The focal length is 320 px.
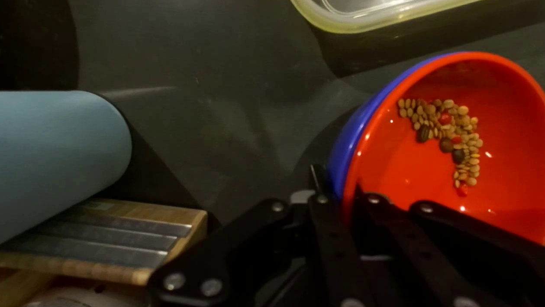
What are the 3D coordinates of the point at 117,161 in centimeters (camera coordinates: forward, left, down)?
(21.7, 10.5, 0.6)

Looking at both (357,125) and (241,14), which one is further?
(241,14)

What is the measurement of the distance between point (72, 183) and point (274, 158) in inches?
4.88

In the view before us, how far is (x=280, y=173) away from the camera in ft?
0.750

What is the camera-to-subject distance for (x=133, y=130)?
0.231m

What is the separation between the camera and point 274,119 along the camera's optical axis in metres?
0.221

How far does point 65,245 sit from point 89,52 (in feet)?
0.432

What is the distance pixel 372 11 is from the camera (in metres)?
0.199

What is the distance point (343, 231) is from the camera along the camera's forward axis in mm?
99

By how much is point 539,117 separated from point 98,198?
282mm

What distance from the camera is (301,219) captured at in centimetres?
12.3

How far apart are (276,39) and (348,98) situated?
0.204 ft

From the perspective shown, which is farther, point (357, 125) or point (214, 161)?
point (214, 161)

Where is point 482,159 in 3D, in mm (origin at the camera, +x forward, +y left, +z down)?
(203, -135, 4)

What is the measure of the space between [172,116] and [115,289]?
11.5cm

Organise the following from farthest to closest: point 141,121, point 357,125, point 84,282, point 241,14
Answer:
point 141,121 → point 241,14 → point 84,282 → point 357,125

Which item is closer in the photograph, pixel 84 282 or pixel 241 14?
pixel 84 282

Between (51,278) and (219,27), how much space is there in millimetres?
184

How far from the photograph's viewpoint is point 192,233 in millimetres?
197

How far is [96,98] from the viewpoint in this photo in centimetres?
22.0

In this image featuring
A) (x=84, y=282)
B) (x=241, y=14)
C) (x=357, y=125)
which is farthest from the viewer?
(x=241, y=14)

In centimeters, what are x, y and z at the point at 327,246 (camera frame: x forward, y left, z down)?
(9.2, -1.6, 2.7)

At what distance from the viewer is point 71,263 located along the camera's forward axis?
0.507 ft
